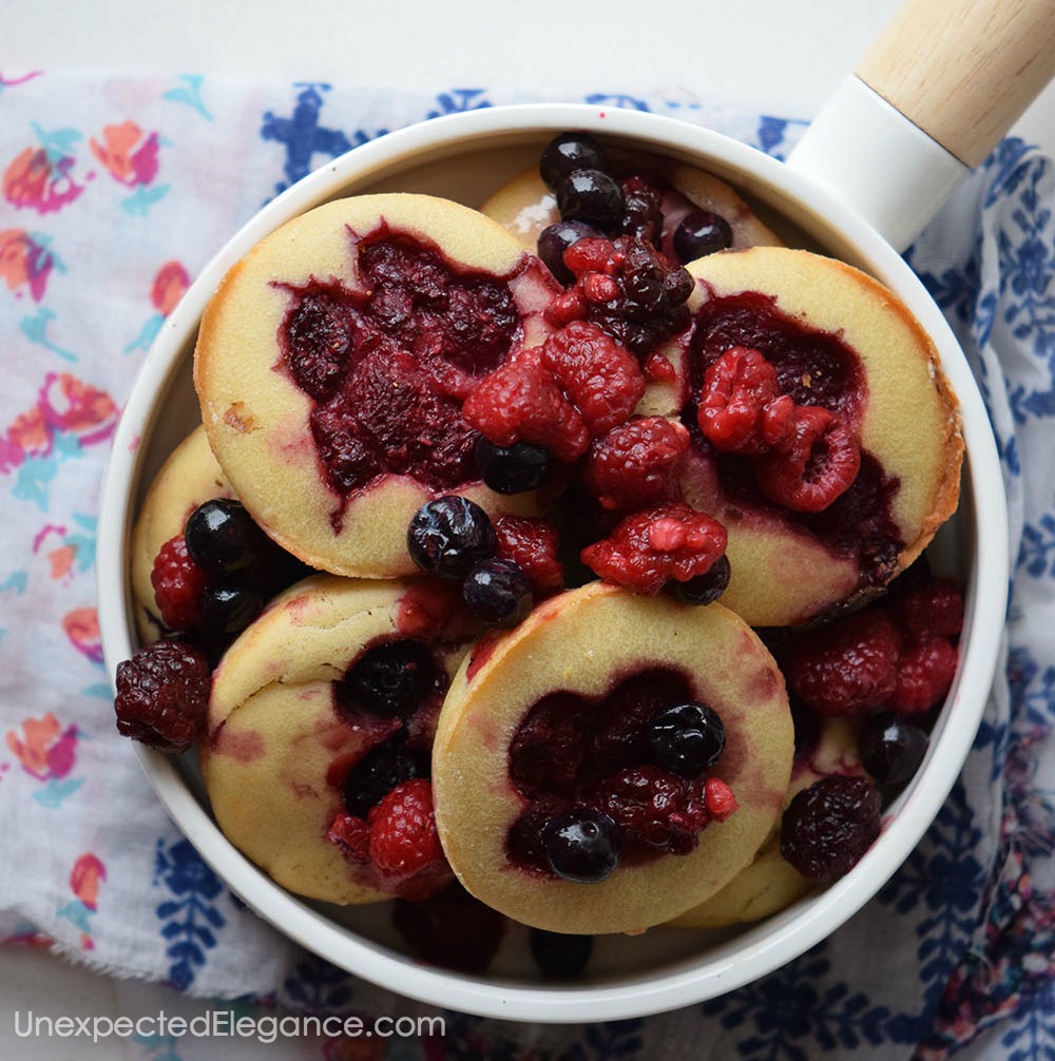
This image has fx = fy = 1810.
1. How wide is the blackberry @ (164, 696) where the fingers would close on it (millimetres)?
19 mm.
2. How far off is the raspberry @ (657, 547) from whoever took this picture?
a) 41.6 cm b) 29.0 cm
b
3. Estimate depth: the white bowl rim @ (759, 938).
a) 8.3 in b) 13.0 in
b
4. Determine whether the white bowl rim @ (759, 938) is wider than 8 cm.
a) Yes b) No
a
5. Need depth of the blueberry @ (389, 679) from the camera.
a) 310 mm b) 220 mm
a
